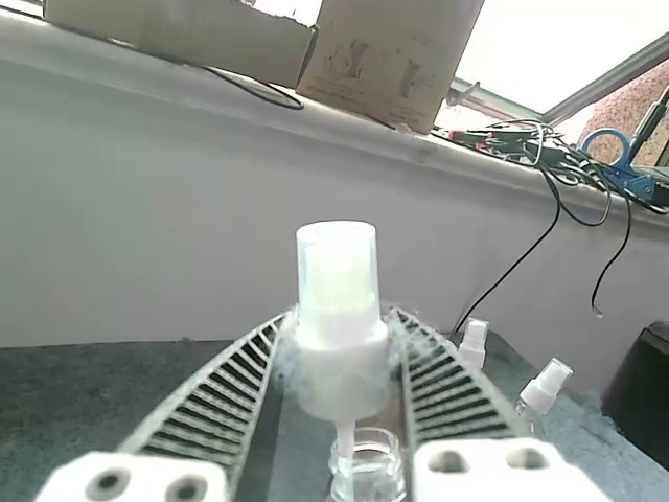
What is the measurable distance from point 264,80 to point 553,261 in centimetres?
54.4

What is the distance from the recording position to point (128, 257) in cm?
42.7

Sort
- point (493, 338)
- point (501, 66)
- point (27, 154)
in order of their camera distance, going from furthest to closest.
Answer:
point (501, 66) → point (493, 338) → point (27, 154)

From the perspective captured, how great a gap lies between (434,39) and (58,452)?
1.631ft

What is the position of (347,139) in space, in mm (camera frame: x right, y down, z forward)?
(13, -107, 453)

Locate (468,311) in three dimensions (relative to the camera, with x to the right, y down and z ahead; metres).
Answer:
(0.198, 0.089, 0.697)

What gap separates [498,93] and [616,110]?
265 millimetres

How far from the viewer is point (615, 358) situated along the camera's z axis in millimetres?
990

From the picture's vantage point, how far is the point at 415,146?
486mm

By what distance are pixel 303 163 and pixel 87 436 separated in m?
0.292

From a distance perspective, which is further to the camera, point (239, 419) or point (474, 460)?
point (239, 419)

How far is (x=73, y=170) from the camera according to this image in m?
0.374

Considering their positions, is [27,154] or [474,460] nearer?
[474,460]

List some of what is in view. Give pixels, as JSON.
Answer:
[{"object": "clear bottle", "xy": [366, 464]}]

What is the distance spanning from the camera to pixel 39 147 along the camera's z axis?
357 mm

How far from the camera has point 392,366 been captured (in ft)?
0.342

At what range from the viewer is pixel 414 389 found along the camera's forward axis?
0.317 ft

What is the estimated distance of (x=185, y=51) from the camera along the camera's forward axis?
35.0 cm
